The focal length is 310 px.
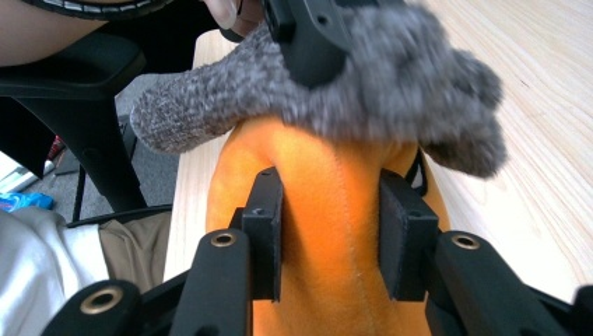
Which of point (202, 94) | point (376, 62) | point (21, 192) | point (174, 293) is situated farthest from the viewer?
point (21, 192)

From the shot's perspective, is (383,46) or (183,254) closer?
(383,46)

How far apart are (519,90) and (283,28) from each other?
0.305 meters

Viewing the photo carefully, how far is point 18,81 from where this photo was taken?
29.9cm

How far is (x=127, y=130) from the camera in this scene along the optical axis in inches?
51.81

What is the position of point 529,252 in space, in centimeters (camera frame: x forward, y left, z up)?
(19.8, -15.3, -5.6)

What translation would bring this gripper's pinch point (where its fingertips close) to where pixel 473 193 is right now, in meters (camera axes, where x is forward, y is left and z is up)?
(0.117, -0.125, -0.013)

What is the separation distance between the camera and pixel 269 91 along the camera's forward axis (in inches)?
4.03

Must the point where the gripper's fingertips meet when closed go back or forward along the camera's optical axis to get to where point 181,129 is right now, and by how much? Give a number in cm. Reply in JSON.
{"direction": "forward", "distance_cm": 2.5}

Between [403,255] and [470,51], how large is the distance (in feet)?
1.170

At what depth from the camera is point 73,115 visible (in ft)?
1.151

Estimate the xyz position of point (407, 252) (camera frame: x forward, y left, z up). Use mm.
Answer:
(74, -27, -21)

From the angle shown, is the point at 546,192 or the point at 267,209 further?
the point at 546,192

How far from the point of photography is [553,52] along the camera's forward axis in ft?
1.080

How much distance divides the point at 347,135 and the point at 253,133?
30mm

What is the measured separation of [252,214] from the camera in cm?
7.2

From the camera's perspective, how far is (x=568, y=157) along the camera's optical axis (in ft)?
0.791

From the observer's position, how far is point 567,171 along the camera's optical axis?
23.3 cm

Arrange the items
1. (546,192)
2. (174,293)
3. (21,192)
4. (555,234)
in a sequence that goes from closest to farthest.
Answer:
(174,293) < (555,234) < (546,192) < (21,192)

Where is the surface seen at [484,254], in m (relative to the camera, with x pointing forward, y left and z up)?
(0.064, -0.040, -0.018)

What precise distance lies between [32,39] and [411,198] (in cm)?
38.1

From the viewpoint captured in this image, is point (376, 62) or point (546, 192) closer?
point (376, 62)

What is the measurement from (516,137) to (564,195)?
6.0 cm

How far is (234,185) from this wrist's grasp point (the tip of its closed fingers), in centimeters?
3.2

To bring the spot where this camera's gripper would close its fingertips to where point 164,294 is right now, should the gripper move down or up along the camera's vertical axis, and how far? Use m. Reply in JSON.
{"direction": "down", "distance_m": 0.019}

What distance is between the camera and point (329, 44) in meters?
0.081

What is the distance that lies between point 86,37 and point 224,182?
1.116 ft
